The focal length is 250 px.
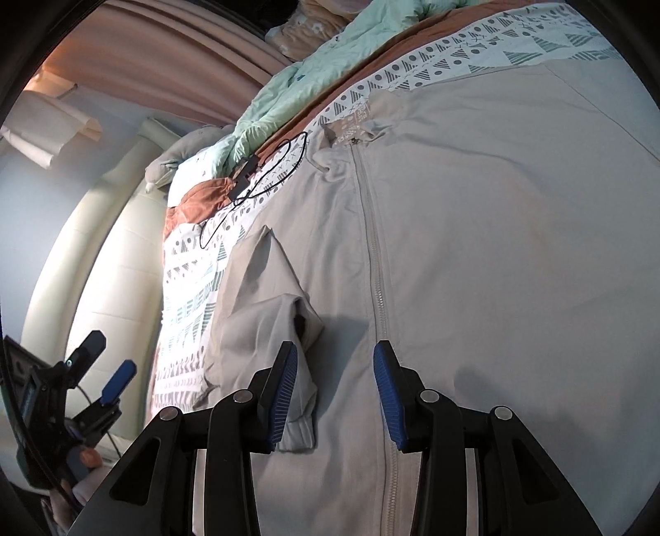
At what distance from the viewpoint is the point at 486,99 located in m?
0.198

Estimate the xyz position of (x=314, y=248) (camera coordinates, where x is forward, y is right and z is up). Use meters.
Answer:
(0.294, -0.022, 0.042)

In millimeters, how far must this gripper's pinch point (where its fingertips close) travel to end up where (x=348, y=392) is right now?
74

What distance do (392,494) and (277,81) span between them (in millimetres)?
1266

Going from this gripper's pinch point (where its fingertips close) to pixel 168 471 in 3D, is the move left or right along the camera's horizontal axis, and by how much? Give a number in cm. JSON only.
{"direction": "left", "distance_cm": 4.4}

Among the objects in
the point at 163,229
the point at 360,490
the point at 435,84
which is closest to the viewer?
the point at 360,490

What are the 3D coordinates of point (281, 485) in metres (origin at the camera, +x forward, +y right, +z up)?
(0.179, -0.048, -0.187)

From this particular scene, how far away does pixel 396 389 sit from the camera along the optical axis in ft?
0.276

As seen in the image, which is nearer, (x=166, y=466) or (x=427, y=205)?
(x=166, y=466)

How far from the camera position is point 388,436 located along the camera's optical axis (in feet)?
0.485

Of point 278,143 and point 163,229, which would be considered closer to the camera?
point 278,143

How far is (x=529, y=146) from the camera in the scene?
0.148m

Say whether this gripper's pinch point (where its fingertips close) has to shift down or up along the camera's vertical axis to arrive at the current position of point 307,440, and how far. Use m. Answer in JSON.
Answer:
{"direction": "down", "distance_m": 0.094}

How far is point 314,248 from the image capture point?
0.963 ft

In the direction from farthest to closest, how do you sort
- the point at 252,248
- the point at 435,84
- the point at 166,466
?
the point at 252,248 → the point at 435,84 → the point at 166,466

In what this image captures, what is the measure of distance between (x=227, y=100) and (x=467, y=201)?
1465mm

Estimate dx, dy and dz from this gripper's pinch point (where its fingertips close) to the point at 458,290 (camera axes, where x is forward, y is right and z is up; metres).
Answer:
(0.030, 0.084, 0.032)

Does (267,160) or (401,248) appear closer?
(401,248)

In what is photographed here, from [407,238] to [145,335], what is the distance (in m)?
1.017

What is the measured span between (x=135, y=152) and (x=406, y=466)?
167.4cm

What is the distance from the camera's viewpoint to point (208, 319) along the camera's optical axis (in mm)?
453

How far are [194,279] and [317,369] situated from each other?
1.894 ft

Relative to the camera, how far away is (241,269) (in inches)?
16.55

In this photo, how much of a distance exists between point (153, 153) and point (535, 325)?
5.608 ft

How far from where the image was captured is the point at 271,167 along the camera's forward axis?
22.47 inches

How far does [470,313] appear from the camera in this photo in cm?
14.7

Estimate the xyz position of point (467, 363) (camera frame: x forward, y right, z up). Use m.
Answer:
(0.136, 0.082, -0.048)
